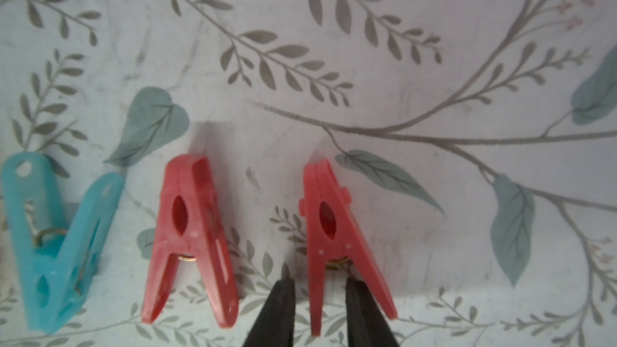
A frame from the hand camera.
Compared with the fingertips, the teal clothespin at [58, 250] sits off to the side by 3.4 inches to the left.
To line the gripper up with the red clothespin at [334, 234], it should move 0.2 inches to the right and 1.1 inches up.
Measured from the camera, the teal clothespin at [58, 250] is 3.4 inches away.
